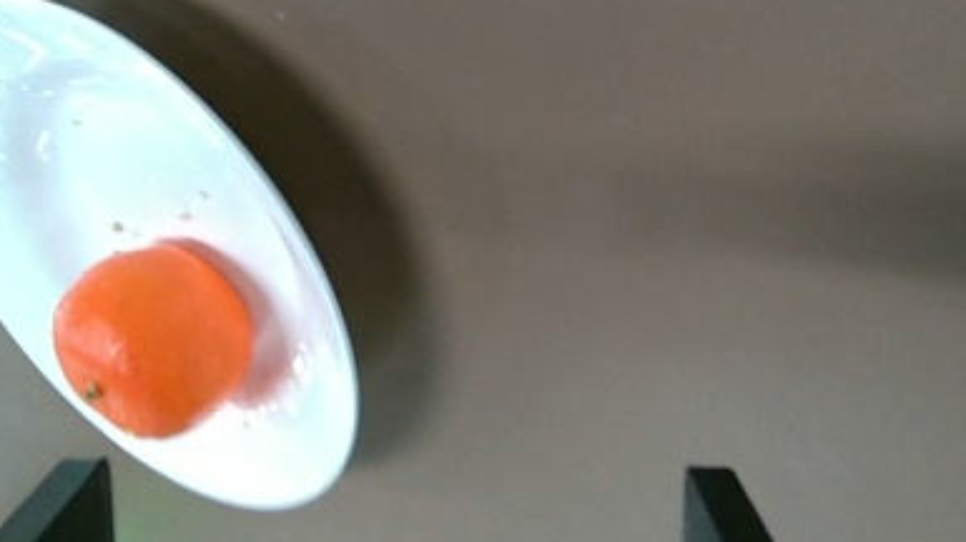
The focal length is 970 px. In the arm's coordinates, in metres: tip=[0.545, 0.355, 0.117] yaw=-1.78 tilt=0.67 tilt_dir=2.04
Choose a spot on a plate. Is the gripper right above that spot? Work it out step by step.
Plate: pixel (66, 149)
Spot straight below the gripper: (669, 161)
Offset right in the picture ≈ -0.251 m
Offset up in the picture ≈ -0.068 m
Picture right, in the arm's axes = (cos(yaw), sin(yaw)) = (cos(-1.78), sin(-1.78)) = (-0.208, -0.978)
Picture up, in the arm's axes = (-sin(yaw), cos(yaw)) = (0.978, -0.208)
Move = offset right × picture right + offset up × picture up = -0.251 × (-0.208, -0.978) + (-0.068) × (0.978, -0.208) = (-0.014, 0.260) m
Goal = tip + move = (0.545, 0.355) + (-0.014, 0.260) = (0.531, 0.615) m
Length of the move = √((-0.014)² + 0.260²) = 0.260 m
Lined up (within 0.02 m)? 0.260 ≥ 0.02, so no
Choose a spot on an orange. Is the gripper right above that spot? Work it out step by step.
Orange: pixel (154, 324)
Spot straight below the gripper: (669, 161)
Offset right in the picture ≈ -0.170 m
Offset up in the picture ≈ -0.099 m
Picture right, in the arm's axes = (cos(yaw), sin(yaw)) = (cos(-1.78), sin(-1.78)) = (-0.208, -0.978)
Picture up, in the arm's axes = (-sin(yaw), cos(yaw)) = (0.978, -0.208)
Move = offset right × picture right + offset up × picture up = -0.170 × (-0.208, -0.978) + (-0.099) × (0.978, -0.208) = (-0.061, 0.187) m
Goal = tip + move = (0.545, 0.355) + (-0.061, 0.187) = (0.484, 0.542) m
Length of the move = √((-0.061)² + 0.187²) = 0.197 m
Lined up (within 0.02 m)? 0.197 ≥ 0.02, so no
